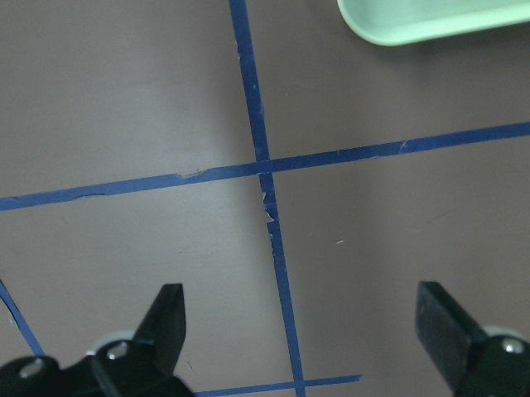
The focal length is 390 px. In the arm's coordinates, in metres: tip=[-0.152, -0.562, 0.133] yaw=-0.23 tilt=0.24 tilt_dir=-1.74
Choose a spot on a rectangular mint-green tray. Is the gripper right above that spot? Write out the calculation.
Rectangular mint-green tray: at (385, 22)
Going straight down, the gripper lands at: (287, 169)
Offset right in the image: about 0.060 m
Offset up in the image: about 0.096 m
Image right, in the arm's axes = (cos(yaw), sin(yaw)) = (cos(-0.23), sin(-0.23)) = (0.974, -0.228)
Image up, in the arm's axes = (-sin(yaw), cos(yaw)) = (0.228, 0.974)
Move = offset right * image right + offset up * image up = 0.060 * (0.974, -0.228) + 0.096 * (0.228, 0.974) = (0.080, 0.080) m
New position = tip + move = (-0.152, -0.562) + (0.080, 0.080) = (-0.072, -0.482) m
Distance to move = sqrt(0.080^2 + 0.080^2) = 0.113 m
Lined up (within 0.02 m)? 0.113 >= 0.02, so no
